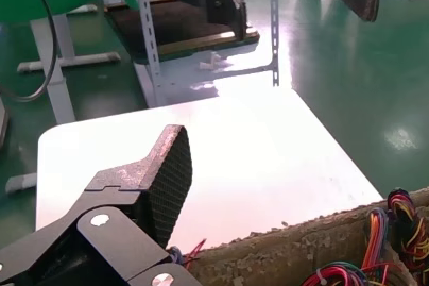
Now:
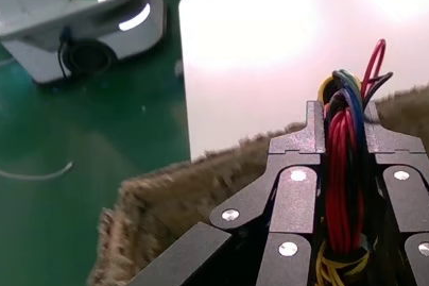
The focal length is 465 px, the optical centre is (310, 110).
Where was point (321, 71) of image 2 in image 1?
hidden
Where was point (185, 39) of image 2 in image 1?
[40, 171]
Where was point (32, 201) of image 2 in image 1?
out of view
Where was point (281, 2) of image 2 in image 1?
[134, 150]
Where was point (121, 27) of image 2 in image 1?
out of view
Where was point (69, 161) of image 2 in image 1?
out of view
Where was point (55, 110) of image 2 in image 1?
out of view
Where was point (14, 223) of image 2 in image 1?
out of view
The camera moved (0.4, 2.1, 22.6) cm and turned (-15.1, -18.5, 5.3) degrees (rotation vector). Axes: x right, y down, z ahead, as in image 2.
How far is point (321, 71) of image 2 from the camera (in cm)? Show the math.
In image 1: hidden, so can't triangulate
Depth by eye ≈ 64.2 cm
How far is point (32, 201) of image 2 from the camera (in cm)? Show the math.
In image 1: out of view, so can't triangulate
Depth by eye ≈ 166.4 cm
